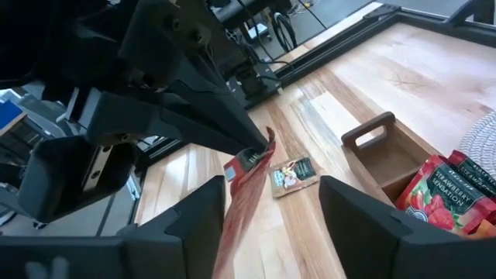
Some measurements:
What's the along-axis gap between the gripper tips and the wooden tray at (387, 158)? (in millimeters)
211

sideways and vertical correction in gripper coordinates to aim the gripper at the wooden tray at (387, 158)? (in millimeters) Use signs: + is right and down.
[175, 83]

